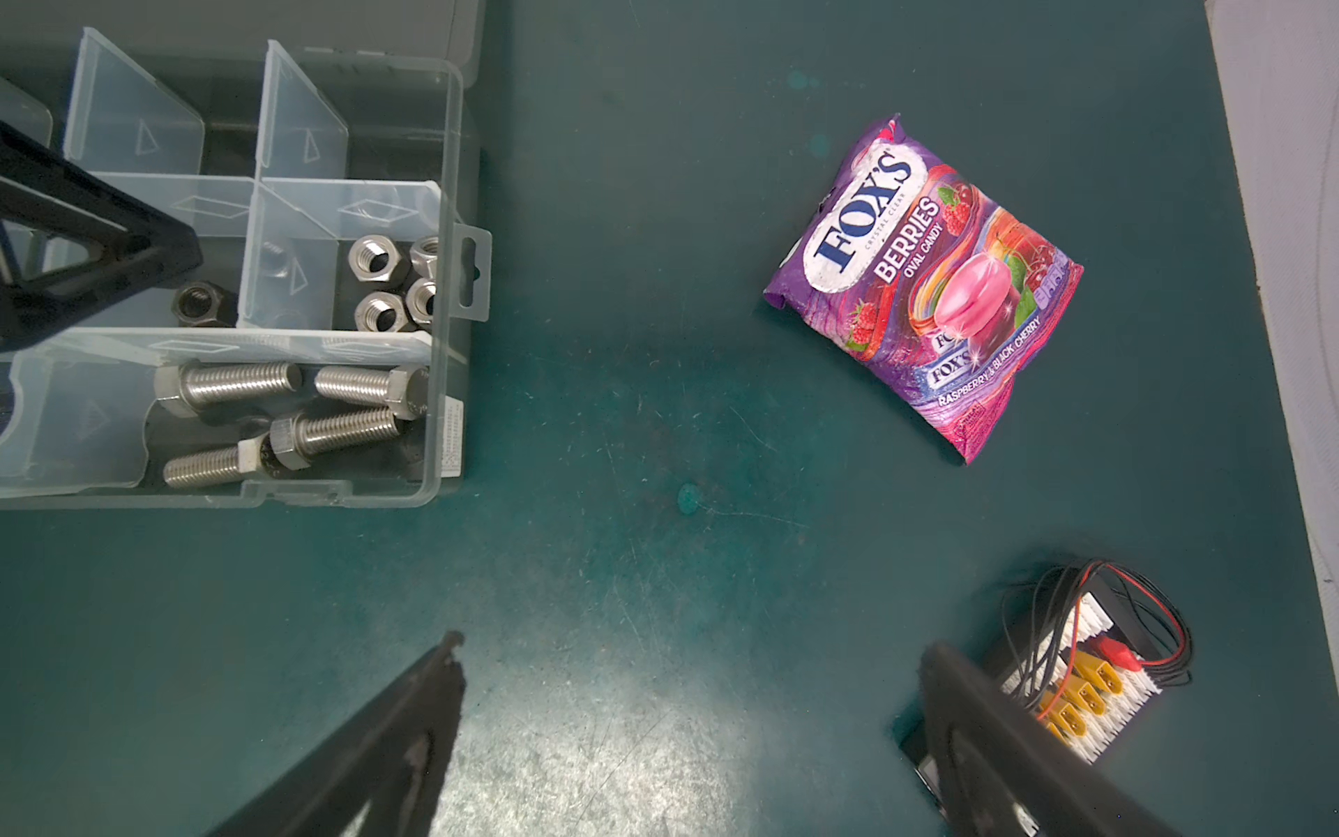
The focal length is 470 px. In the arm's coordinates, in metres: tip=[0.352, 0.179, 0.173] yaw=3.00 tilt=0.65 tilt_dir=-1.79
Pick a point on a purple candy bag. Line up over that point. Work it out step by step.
Purple candy bag: at (928, 290)
Spot straight below the gripper: (668, 562)
Error right in the picture ≈ 0.138 m
Error up in the picture ≈ 0.133 m
Picture right, in the arm's axes = (cos(yaw), sin(yaw)) = (cos(3.00), sin(3.00)) = (-0.990, 0.141)
Picture up, in the arm's axes = (-sin(yaw), cos(yaw)) = (-0.141, -0.990)
Move = error right * picture right + error up * picture up = 0.138 * (-0.990, 0.141) + 0.133 * (-0.141, -0.990) = (-0.155, -0.112) m
Target = tip + move = (0.352, 0.179) + (-0.155, -0.112) = (0.197, 0.067) m
Distance to move = sqrt((-0.155)^2 + (-0.112)^2) = 0.191 m
Lined up before moving (within 0.02 m)? 0.191 >= 0.02, so no
